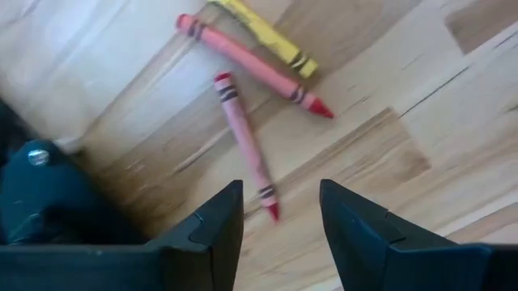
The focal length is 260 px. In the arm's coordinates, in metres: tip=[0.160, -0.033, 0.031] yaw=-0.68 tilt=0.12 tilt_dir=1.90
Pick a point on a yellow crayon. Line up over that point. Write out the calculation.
Yellow crayon: at (269, 36)
Going straight down, the gripper lands at: (286, 158)
Offset right in the picture ~ -0.009 m
Offset up in the picture ~ 0.066 m
Picture right, in the arm's axes = (cos(yaw), sin(yaw)) = (cos(-0.68), sin(-0.68)) = (0.778, -0.629)
Picture up, in the arm's axes = (-sin(yaw), cos(yaw)) = (0.629, 0.778)
Move = offset right * picture right + offset up * picture up = -0.009 * (0.778, -0.629) + 0.066 * (0.629, 0.778) = (0.035, 0.057) m
Goal = tip + move = (0.160, -0.033) + (0.035, 0.057) = (0.195, 0.024) m
Distance to move = sqrt(0.035**2 + 0.057**2) = 0.067 m
Lined up to begin with (within 0.02 m)? 0.067 >= 0.02, so no
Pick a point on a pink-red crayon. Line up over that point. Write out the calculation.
Pink-red crayon: at (191, 27)
Going straight down, the gripper lands at: (286, 158)
Offset right in the picture ~ -0.051 m
Offset up in the picture ~ 0.072 m
Picture right, in the arm's axes = (cos(yaw), sin(yaw)) = (cos(-0.68), sin(-0.68)) = (0.778, -0.629)
Picture up, in the arm's axes = (-sin(yaw), cos(yaw)) = (0.629, 0.778)
Move = offset right * picture right + offset up * picture up = -0.051 * (0.778, -0.629) + 0.072 * (0.629, 0.778) = (0.006, 0.088) m
Goal = tip + move = (0.160, -0.033) + (0.006, 0.088) = (0.166, 0.055) m
Distance to move = sqrt(0.006**2 + 0.088**2) = 0.088 m
Lined up to begin with (within 0.02 m)? 0.088 >= 0.02, so no
